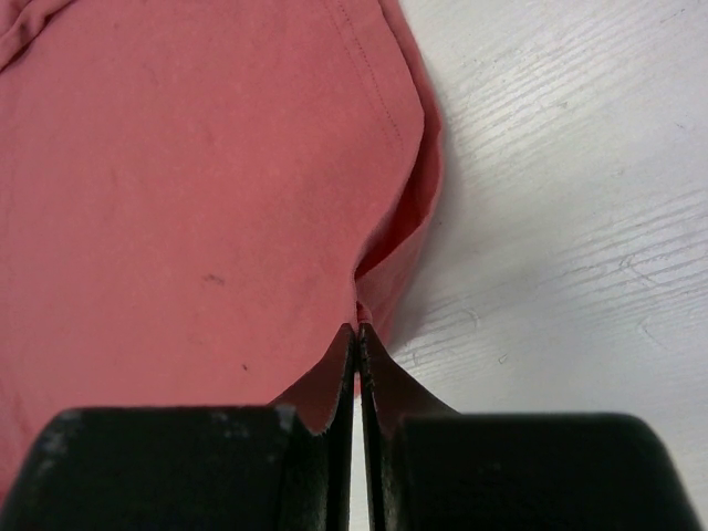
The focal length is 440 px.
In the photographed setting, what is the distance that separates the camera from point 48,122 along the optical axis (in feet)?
0.86

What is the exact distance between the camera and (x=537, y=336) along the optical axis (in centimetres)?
18.1

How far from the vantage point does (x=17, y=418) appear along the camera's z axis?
14.18 inches

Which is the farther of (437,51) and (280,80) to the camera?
(280,80)

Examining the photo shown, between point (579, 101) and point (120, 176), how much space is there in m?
0.24

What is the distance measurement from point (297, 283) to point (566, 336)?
0.412 feet

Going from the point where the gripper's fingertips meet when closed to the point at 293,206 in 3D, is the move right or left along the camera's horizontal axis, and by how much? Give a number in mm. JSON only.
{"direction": "left", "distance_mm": 32}

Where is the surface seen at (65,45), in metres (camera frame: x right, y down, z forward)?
(-0.168, -0.128, 0.243)

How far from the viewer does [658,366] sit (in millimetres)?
166

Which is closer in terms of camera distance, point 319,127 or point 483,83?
point 483,83

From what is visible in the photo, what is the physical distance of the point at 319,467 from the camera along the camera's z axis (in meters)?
0.05

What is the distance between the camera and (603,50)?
0.490ft

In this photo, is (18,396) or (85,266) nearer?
(85,266)

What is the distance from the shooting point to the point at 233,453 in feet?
0.10

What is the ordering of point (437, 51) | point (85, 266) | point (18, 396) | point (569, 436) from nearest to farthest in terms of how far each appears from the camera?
point (569, 436) → point (437, 51) → point (85, 266) → point (18, 396)

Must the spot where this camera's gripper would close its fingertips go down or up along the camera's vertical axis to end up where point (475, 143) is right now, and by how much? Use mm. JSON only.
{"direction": "up", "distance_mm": 69}

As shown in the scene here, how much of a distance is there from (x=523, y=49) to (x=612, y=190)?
0.06 meters

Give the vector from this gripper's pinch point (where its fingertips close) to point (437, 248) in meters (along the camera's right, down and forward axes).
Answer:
(0.034, -0.028, 0.039)

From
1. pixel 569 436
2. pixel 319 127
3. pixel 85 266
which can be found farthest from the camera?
pixel 85 266

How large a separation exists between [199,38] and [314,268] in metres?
0.12

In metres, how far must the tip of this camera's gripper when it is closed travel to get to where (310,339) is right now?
0.08

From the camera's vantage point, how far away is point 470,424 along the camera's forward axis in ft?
0.11

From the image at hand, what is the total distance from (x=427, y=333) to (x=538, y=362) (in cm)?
4.8

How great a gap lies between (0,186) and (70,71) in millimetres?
110

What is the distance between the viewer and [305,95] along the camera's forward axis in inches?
7.63

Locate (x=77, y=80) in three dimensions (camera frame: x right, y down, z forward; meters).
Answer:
(-0.163, -0.110, 0.245)

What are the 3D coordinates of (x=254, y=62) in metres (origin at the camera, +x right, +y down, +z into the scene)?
(-0.050, -0.097, 0.200)
